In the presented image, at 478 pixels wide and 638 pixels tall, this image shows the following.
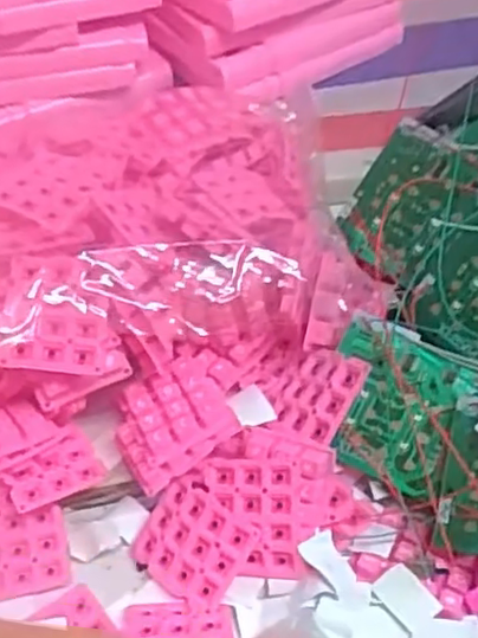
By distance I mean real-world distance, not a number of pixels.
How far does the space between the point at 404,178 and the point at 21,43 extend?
0.943ft

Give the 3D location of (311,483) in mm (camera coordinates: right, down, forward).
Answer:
(35, 83, 361)

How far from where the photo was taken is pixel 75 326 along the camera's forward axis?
1.180 ft

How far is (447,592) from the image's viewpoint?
1.155 feet

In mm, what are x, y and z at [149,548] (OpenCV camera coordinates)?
(-47, 120, 364)

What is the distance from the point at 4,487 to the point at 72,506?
4.0cm

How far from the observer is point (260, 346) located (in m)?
0.428

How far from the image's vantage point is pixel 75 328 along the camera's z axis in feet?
1.182

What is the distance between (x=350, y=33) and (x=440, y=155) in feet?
0.692

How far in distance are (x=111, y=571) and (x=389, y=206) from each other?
25.8cm

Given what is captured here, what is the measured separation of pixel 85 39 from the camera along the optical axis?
1.848 ft

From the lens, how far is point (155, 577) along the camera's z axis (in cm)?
35.6

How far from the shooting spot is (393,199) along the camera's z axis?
449 millimetres

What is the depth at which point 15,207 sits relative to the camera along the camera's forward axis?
0.382 meters

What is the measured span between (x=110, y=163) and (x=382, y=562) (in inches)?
9.92

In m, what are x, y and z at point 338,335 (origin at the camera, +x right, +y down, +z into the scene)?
(0.051, 0.012, 0.398)

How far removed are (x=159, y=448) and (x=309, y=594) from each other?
0.103m

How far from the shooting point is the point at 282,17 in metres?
0.572
